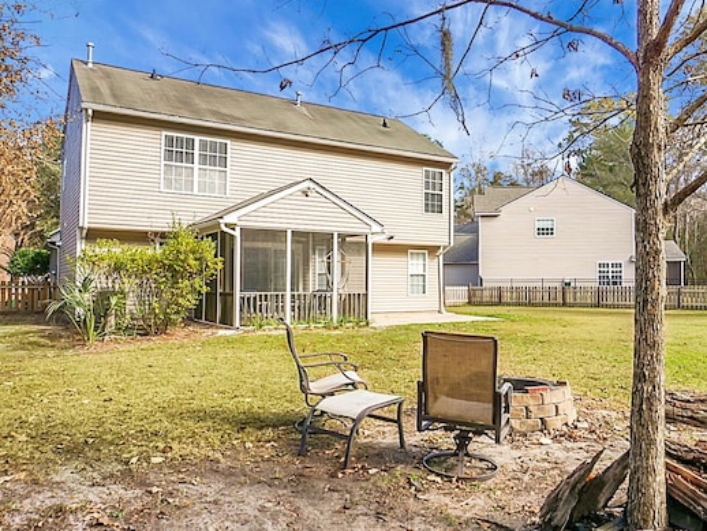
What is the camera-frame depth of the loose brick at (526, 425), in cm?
503.5
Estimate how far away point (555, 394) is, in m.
5.25
